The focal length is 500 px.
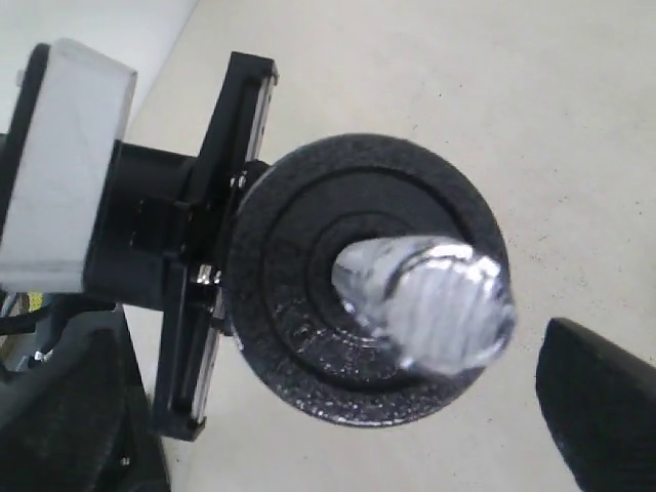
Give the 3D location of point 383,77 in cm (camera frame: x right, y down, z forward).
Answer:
(5.2, -13.2, 45.6)

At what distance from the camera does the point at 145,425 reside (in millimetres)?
533

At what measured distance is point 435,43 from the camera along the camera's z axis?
0.425 m

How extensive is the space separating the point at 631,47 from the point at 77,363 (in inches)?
13.61

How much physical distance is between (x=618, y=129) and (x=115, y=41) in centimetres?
57.7

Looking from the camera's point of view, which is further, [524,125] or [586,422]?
[524,125]

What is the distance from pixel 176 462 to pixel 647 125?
1.622 ft

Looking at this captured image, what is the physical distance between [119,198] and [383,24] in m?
0.371

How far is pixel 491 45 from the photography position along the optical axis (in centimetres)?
38.5

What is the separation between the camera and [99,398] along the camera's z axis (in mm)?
111

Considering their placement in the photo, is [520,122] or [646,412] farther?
[520,122]

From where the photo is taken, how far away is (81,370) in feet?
0.338

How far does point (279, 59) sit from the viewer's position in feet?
1.887

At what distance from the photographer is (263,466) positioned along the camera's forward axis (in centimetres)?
42.3

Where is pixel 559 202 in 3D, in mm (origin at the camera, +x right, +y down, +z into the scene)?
(145, -14, 316)

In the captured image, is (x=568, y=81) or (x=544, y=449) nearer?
(x=544, y=449)

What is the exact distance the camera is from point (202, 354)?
0.185 metres
